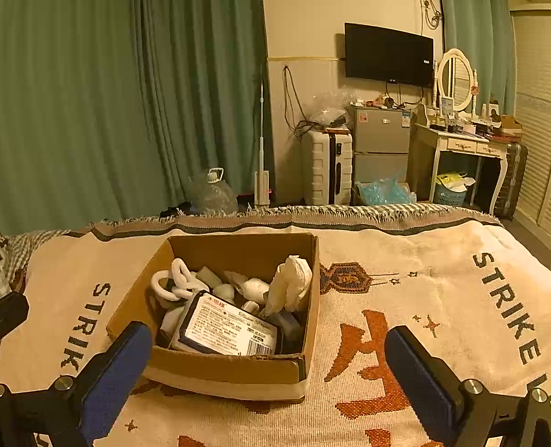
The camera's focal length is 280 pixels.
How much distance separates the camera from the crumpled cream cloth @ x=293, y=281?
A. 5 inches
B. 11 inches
B
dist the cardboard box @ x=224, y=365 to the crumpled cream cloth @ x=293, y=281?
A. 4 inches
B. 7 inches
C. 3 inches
A
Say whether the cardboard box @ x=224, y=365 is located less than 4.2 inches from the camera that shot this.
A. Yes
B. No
B
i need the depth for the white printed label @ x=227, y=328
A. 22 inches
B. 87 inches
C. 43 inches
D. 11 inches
D
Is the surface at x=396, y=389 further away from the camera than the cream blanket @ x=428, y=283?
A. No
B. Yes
A
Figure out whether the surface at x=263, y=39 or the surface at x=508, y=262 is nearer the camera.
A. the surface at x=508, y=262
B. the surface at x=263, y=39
A
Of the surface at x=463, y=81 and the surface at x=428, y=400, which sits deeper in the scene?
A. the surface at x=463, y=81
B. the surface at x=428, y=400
A
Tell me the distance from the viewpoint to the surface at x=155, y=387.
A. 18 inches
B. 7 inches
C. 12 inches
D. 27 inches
C
